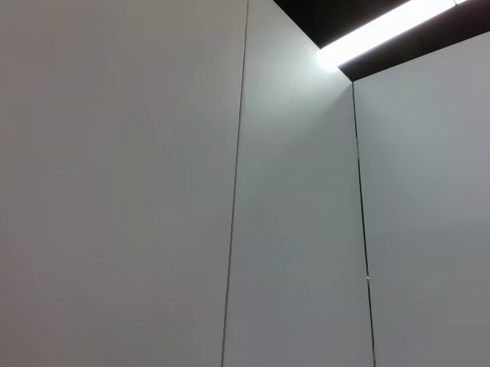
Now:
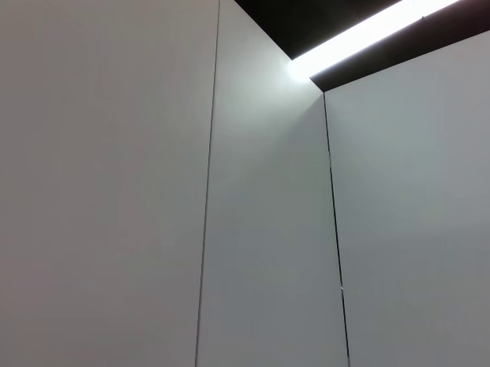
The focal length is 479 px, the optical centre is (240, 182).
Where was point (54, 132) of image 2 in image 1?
[90, 122]
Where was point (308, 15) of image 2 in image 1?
[337, 3]
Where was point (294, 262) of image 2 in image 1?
[320, 251]
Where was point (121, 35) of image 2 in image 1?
[153, 26]
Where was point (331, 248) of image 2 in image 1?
[357, 238]
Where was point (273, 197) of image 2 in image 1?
[300, 187]
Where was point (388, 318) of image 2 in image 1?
[414, 309]
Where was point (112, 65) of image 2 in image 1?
[144, 57]
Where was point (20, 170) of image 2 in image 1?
[58, 158]
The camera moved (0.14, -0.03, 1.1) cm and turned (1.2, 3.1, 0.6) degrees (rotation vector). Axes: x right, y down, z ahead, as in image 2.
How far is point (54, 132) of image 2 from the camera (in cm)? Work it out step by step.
Same point in image 1: (90, 122)
Lens distortion: small
Corrected for the turn = (90, 122) rotated by (-1.2, -3.1, -0.6) degrees = (61, 133)
Shift in x = 61 - 54 = 7 px, too small to triangulate
Depth ~ 48.9 cm
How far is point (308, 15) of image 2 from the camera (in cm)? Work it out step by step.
Same point in image 1: (337, 3)
Lens distortion: small
Corrected for the turn = (337, 3) rotated by (-1.2, -3.1, -0.6) degrees = (308, 15)
Shift in x = 308 - 308 = 0 px, too small to triangulate
Depth ~ 289.1 cm
